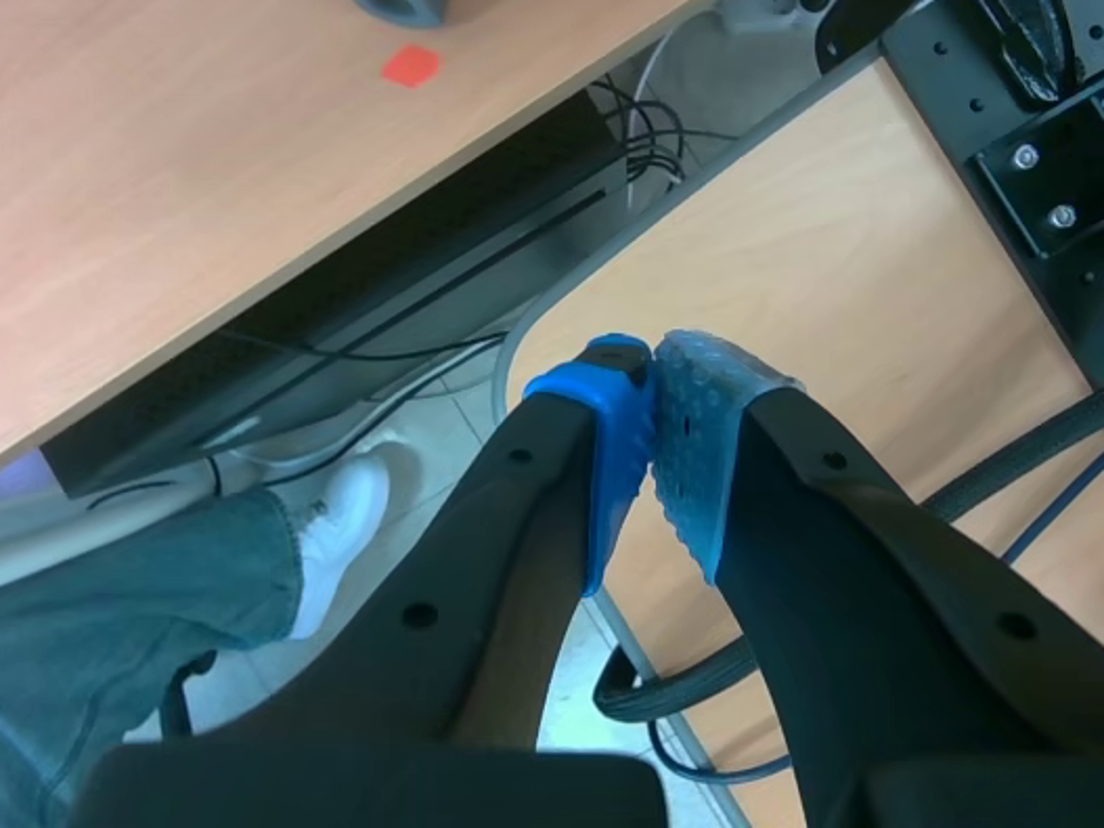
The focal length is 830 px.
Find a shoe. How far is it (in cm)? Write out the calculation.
Position in the image: (346, 514)
Edges: (302, 529), (352, 559)
Size in the image = √((352 − 302)² + (559 − 529)²) = 58 px
Physical size ≈ 7.6 cm
Distance = focal length × physical size / size in the image = 830 × 7.6 / 58 = 108.8 cm
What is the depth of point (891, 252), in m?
0.37
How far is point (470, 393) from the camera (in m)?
1.14
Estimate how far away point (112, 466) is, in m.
0.60
